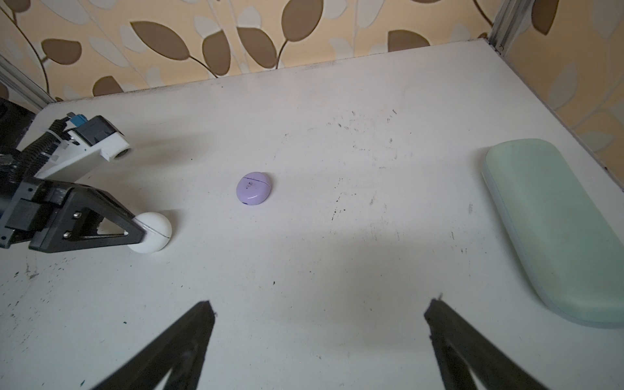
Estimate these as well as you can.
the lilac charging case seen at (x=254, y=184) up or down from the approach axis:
down
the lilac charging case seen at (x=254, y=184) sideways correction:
89 millimeters left
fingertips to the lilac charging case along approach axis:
218 millimeters
